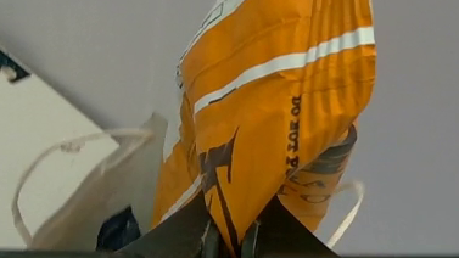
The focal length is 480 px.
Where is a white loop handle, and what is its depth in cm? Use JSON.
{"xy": [54, 162], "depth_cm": 63.2}
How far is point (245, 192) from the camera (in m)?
0.091
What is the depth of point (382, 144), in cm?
42.6
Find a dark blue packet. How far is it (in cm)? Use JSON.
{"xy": [118, 229], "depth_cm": 33.2}
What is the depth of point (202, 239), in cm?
8.6
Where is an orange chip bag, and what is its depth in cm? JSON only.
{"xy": [279, 77], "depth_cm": 8.8}
